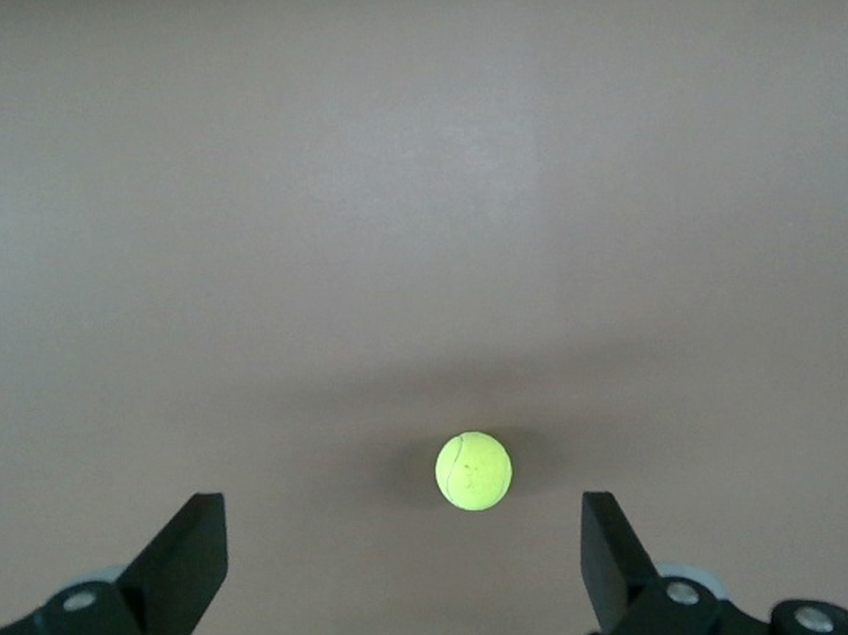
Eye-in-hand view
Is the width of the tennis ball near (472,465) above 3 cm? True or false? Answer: true
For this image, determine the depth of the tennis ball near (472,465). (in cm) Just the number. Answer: 50.2
